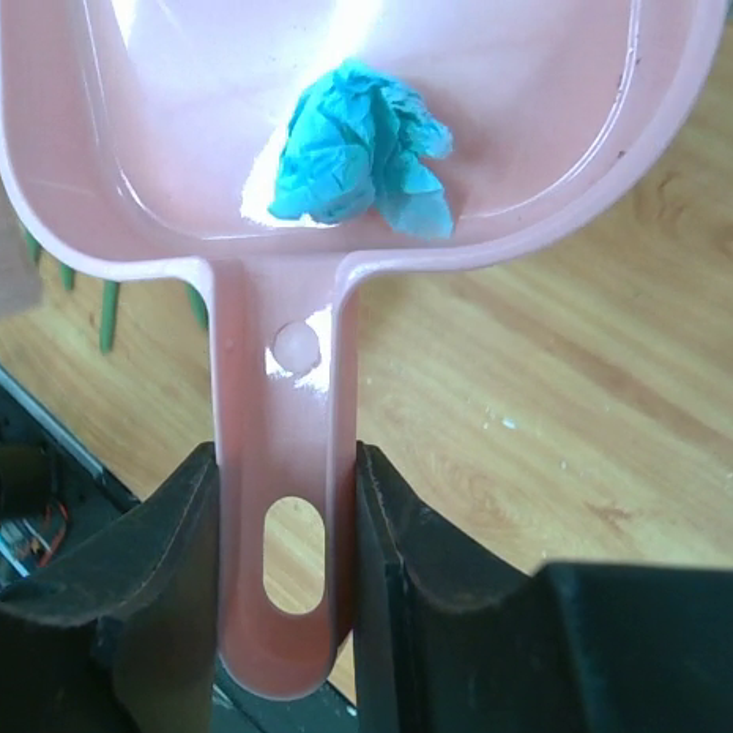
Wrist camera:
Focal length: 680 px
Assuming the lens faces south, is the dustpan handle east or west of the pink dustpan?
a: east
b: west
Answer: b
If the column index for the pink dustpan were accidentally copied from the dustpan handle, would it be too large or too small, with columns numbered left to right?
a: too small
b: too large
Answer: b
